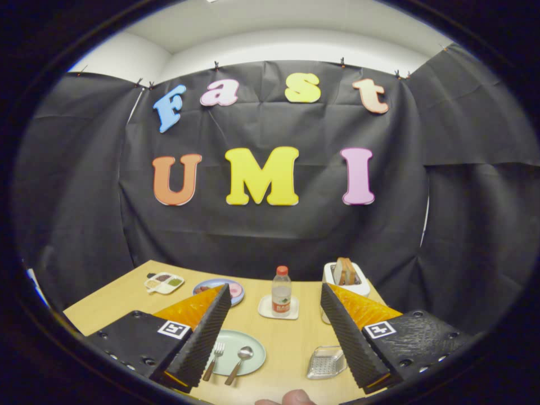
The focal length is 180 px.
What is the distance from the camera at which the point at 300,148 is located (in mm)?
823

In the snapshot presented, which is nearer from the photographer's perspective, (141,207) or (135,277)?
(135,277)

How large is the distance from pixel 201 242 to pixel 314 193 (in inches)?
25.60

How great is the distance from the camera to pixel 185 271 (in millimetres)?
782

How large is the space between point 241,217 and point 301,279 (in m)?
0.473

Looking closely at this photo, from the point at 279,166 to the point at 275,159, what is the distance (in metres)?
0.042

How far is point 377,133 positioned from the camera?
74.8cm

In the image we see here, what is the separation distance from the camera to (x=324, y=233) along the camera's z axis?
82.0 centimetres

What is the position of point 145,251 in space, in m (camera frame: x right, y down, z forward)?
(-0.822, 0.363, 0.941)

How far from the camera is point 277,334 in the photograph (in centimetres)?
38.3

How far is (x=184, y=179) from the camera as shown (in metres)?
0.886

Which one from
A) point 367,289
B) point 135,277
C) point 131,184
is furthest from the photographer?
point 131,184

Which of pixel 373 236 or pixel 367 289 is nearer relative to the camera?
pixel 367 289

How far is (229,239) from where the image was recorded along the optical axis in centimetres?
87.9

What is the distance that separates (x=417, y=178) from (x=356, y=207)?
397 mm

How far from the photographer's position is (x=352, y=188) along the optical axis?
0.784 m

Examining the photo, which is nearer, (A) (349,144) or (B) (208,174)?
(A) (349,144)

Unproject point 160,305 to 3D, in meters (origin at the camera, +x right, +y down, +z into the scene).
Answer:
(-0.414, 0.431, 0.468)

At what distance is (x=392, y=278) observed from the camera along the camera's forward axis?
0.752 metres

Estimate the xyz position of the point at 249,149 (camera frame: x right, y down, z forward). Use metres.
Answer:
(-0.102, -0.294, 0.847)

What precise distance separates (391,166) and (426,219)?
388mm

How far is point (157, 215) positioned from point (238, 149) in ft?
2.093

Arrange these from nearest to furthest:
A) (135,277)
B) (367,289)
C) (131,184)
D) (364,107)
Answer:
(367,289)
(135,277)
(364,107)
(131,184)
